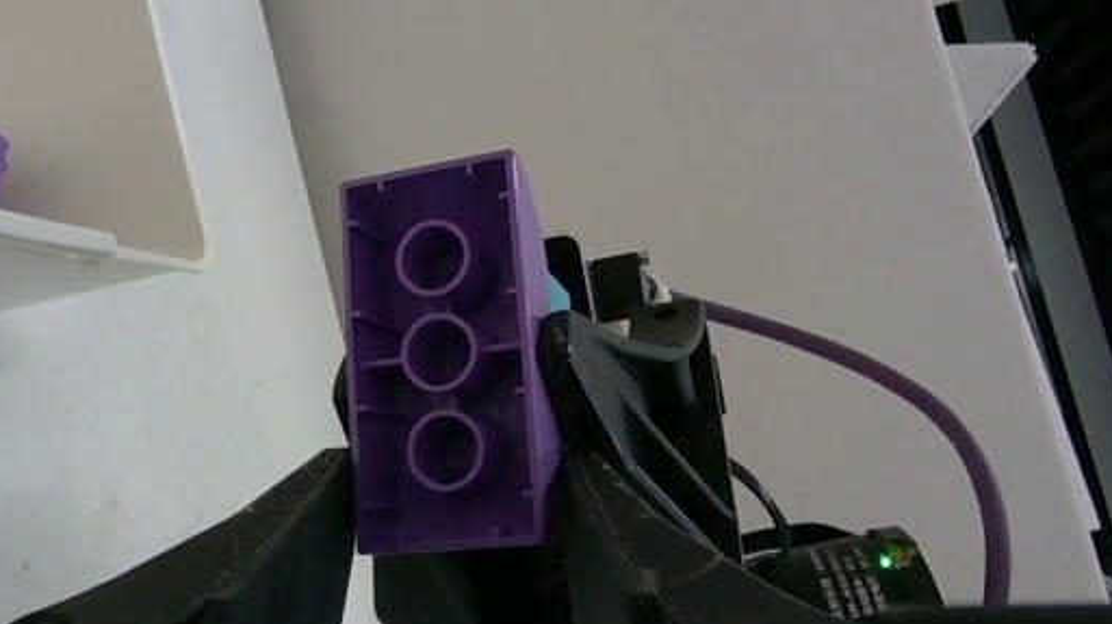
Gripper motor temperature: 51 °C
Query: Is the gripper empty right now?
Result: No, it's holding something.
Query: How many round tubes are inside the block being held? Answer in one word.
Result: Three
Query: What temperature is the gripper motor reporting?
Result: The gripper motor is reporting 51 °C.
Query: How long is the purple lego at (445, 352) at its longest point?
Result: Approximately 6.5 centimetres.
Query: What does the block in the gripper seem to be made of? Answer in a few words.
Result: Hard plastic
